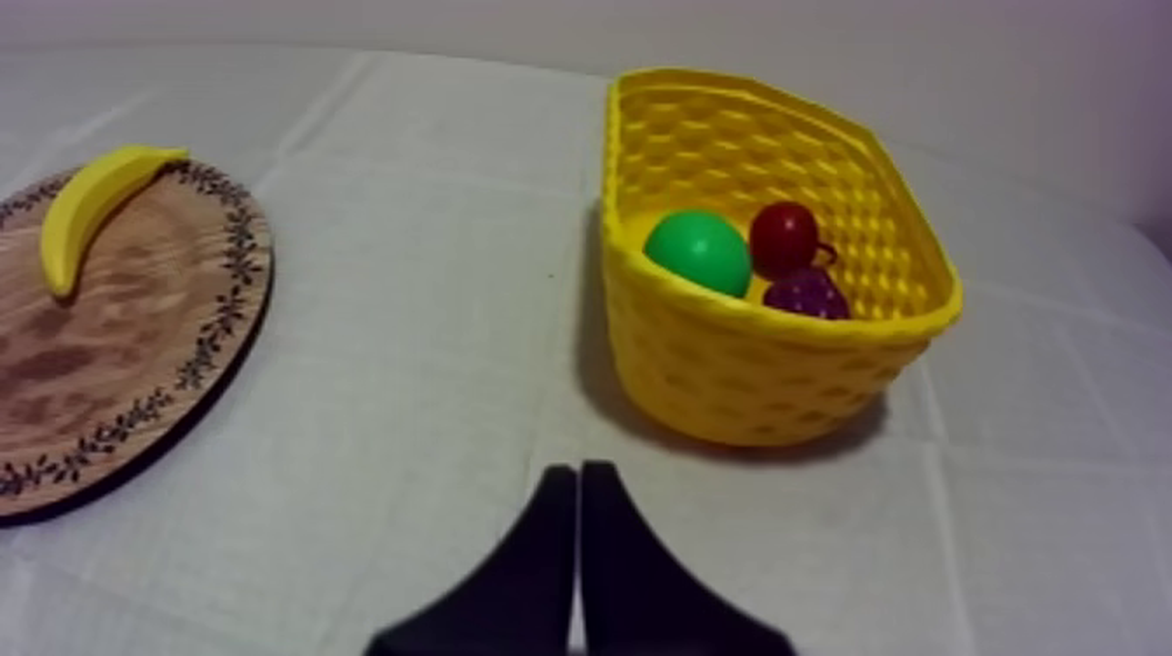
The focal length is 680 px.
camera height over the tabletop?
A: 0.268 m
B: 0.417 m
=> A
